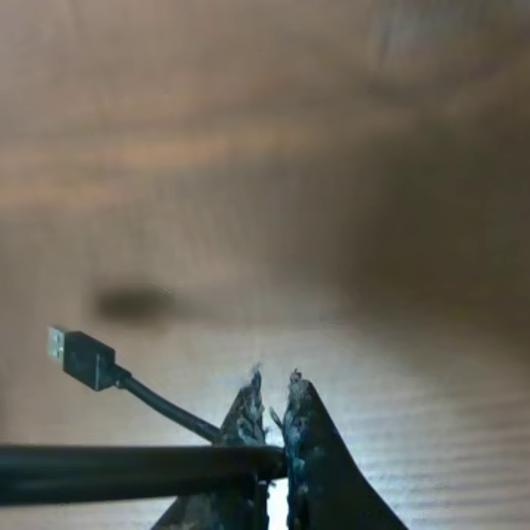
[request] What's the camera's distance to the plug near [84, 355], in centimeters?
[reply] About 20.4 cm.
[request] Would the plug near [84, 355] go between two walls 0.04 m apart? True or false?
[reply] True
